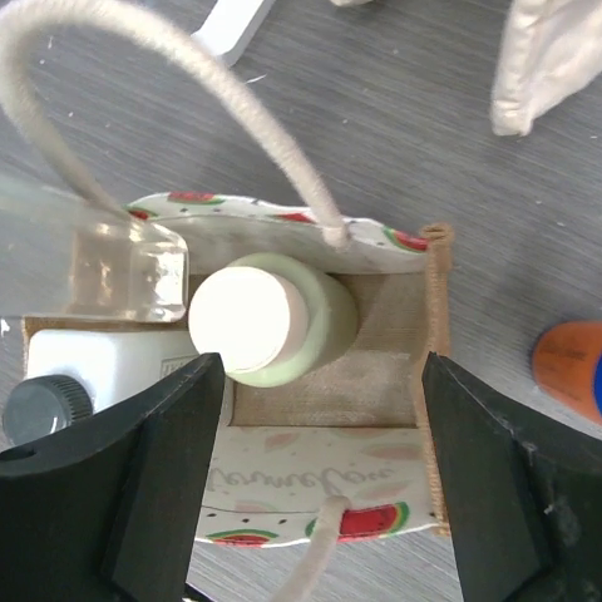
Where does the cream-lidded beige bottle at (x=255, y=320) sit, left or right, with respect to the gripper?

left

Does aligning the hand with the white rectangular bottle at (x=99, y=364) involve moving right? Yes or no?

no

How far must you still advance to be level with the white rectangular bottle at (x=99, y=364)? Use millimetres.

approximately 41 millimetres

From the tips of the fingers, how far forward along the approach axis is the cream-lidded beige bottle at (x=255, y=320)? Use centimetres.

approximately 5.0 centimetres

